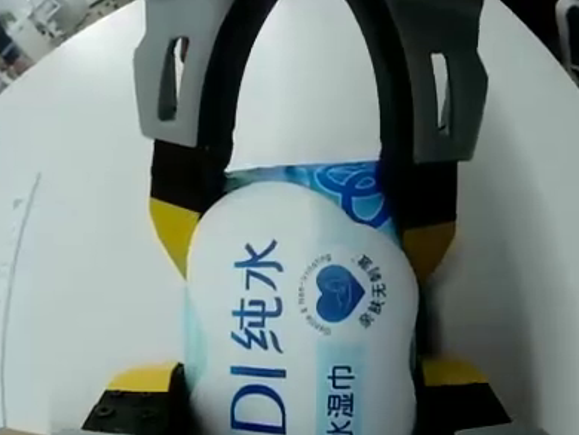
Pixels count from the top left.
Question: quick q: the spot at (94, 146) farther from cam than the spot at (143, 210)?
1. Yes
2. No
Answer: 1

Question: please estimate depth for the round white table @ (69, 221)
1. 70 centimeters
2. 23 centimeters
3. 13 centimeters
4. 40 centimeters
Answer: 2

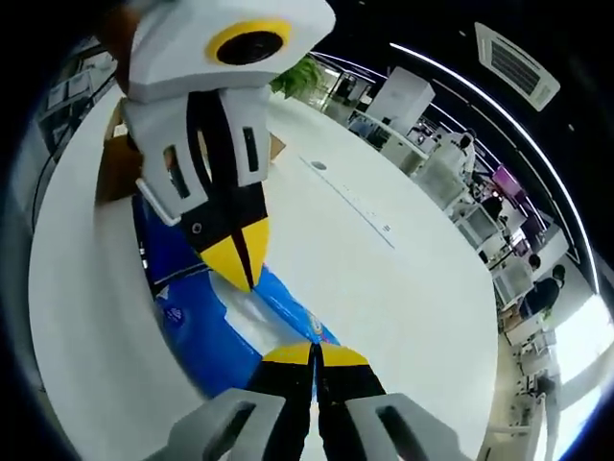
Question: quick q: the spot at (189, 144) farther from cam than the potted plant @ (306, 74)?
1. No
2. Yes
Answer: 1

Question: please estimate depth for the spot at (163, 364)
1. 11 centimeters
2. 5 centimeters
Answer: 1

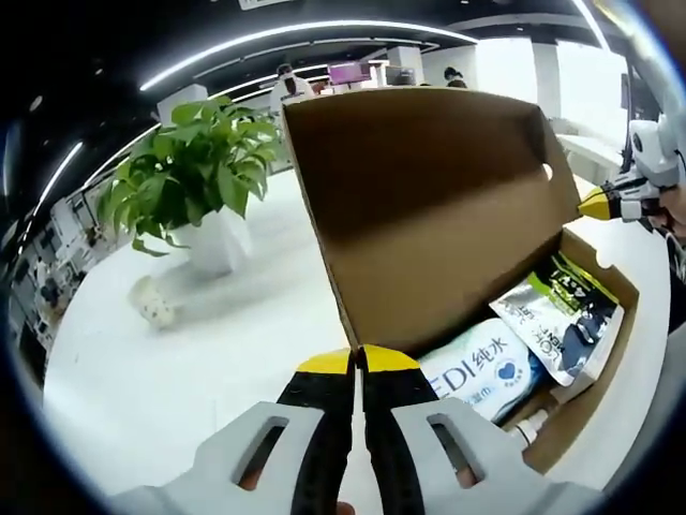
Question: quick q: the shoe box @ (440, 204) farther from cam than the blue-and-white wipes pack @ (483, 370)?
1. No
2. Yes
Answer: 2

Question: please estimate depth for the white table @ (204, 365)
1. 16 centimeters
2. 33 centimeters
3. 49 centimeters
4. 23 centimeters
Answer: 4

